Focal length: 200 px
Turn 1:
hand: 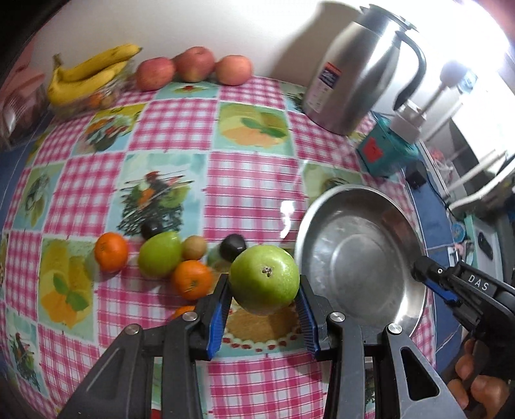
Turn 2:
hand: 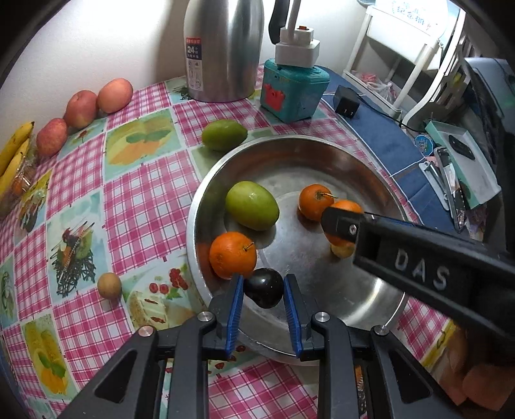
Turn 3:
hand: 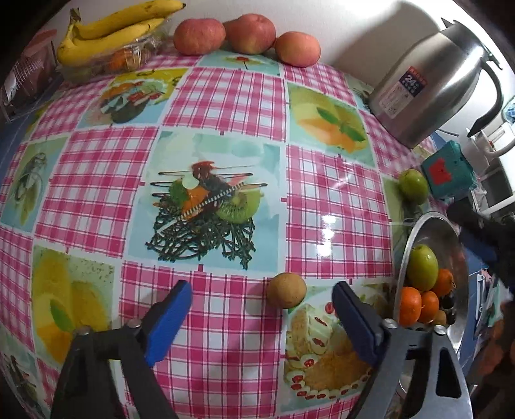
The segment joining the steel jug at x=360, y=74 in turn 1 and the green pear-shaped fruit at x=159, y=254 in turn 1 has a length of 0.362m.
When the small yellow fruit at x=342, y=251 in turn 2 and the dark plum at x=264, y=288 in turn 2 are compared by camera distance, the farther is the small yellow fruit.
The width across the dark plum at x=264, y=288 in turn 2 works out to 0.024m.
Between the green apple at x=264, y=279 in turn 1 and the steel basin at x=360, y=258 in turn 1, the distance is 0.203m.
